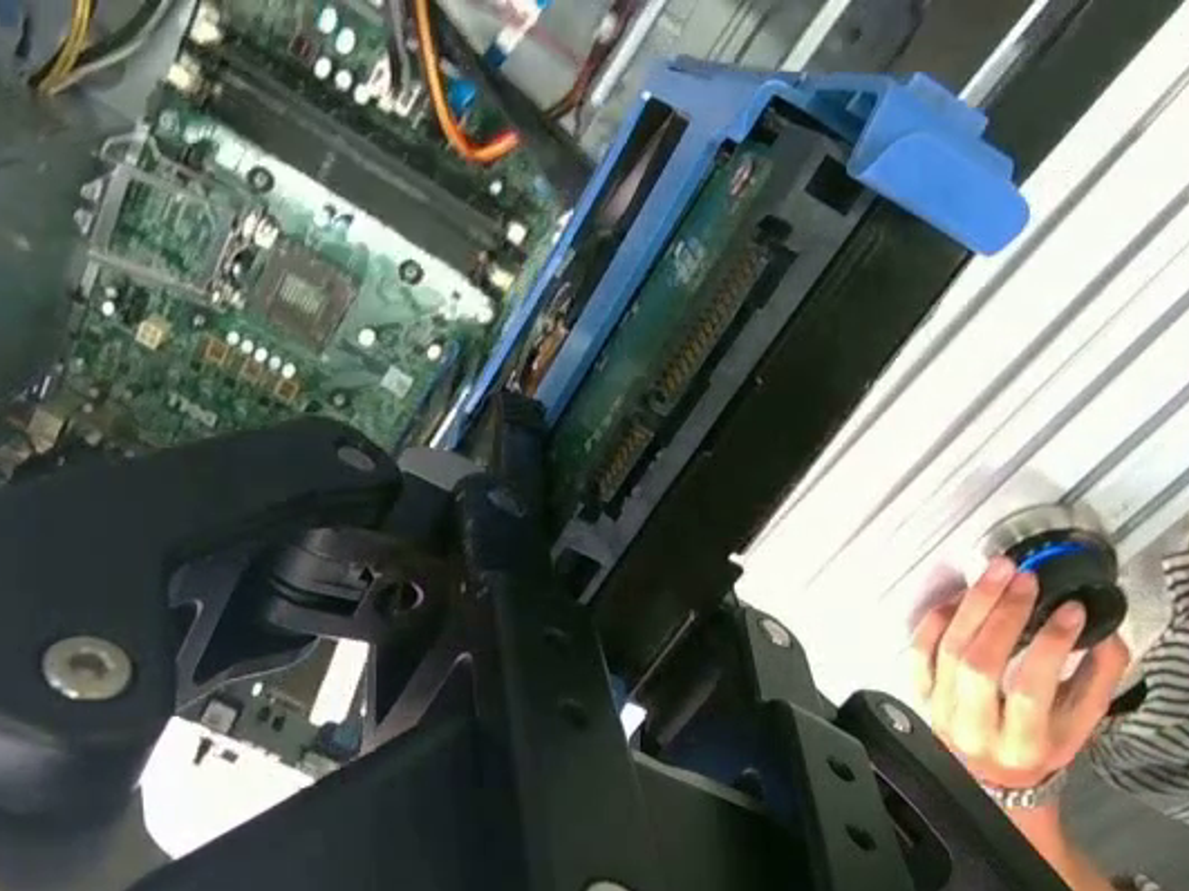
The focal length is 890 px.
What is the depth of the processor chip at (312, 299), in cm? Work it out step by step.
Actual size ~ 4.0 cm
Edges: (266, 270), (342, 318)
Size in the image = sqrt((342 - 266)**2 + (318 - 270)**2) = 90 px
Depth = focal length * actual size / size in the image = 890 * 4.0 / 90 = 39.6 cm
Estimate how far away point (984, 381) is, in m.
0.437
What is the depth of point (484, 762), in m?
0.078
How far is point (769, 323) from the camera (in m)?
0.107
